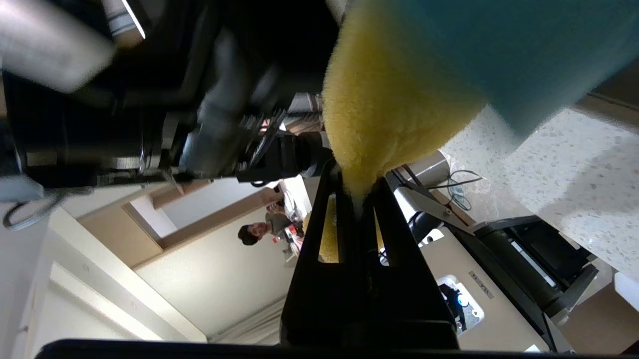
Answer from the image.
(1) Please report the distance between the lens and the surface at (618,96). (Unit: inches) No need to be exact.
Solution: Somewhere near 7in.
(2) Which is closer: the surface at (222,141), the surface at (53,250)?
Solution: The surface at (222,141) is nearer.
(3) The surface at (370,64) or the surface at (78,301): which one is farther away from the camera?
Solution: The surface at (78,301) is deeper.
(4) For this image, determine the depth of the surface at (64,263). (Unit: inches) No need to be exact.
Solution: Approximately 111in.
(5) How far off is the surface at (414,90) from whoever took this picture? (Unit: inches) No need to be exact.
Solution: The depth is 4in.
(6) Between the surface at (414,90) and the surface at (53,250), what's the distance? (Unit: inches) No need to be exact.
Solution: I get 143in.
